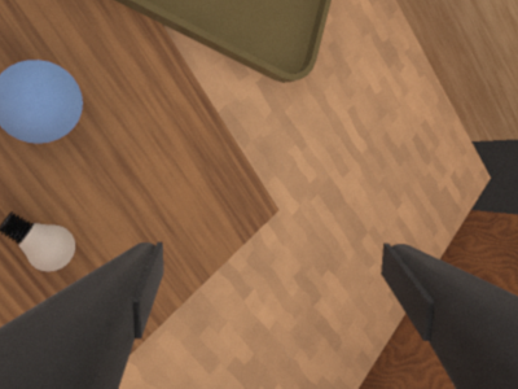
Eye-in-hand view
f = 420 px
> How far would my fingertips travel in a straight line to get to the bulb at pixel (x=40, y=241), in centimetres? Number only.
21.4
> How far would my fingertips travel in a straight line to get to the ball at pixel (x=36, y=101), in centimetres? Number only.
19.9
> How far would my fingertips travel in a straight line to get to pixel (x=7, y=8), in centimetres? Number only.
28.4
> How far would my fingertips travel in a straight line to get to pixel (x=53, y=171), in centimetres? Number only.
24.0
